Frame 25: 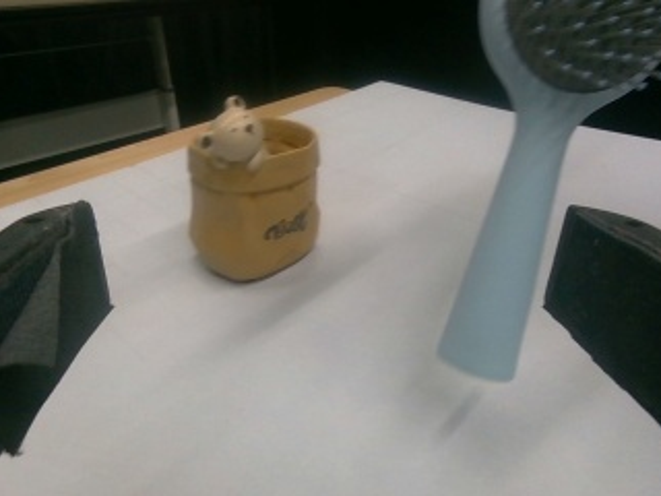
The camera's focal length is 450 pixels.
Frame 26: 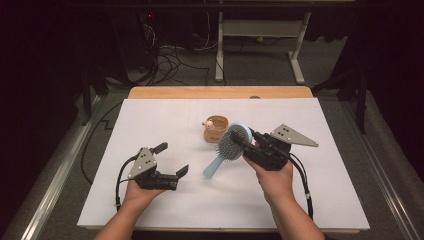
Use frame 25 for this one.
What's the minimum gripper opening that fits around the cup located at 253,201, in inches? 2.9
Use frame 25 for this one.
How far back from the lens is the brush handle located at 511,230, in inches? 6.7
